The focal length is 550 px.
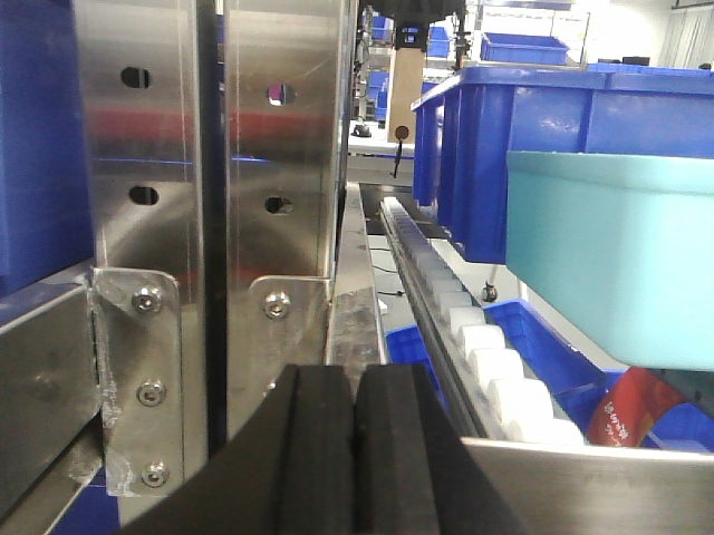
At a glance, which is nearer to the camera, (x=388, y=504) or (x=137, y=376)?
(x=388, y=504)

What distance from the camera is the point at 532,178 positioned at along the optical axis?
387 millimetres

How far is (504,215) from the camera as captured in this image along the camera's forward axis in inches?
18.87

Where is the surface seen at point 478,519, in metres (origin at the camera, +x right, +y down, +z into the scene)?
(0.016, 0.034, 0.068)

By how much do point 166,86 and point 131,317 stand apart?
108 millimetres

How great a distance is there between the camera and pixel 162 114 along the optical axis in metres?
0.229

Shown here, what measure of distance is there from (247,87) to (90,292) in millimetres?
120

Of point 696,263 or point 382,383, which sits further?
point 696,263

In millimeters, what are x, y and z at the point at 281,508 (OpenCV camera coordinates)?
(-8, 34, 70)

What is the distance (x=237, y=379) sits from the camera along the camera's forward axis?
0.277m

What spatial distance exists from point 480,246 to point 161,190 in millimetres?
317

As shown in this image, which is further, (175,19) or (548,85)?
(548,85)

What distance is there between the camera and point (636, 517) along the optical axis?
0.199 metres

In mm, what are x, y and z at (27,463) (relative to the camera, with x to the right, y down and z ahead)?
(-133, 92, 232)

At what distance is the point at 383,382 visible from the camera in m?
0.102

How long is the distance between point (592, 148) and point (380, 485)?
45.7cm

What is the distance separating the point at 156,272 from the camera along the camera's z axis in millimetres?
251

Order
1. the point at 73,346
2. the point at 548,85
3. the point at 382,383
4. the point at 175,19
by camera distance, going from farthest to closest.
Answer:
the point at 548,85 > the point at 73,346 > the point at 175,19 > the point at 382,383

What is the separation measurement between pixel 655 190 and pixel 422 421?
0.203m

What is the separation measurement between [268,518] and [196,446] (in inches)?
9.55

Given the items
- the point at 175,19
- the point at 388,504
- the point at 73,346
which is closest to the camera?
the point at 388,504

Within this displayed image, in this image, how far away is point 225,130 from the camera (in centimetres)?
23.3

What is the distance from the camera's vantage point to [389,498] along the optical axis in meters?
0.072
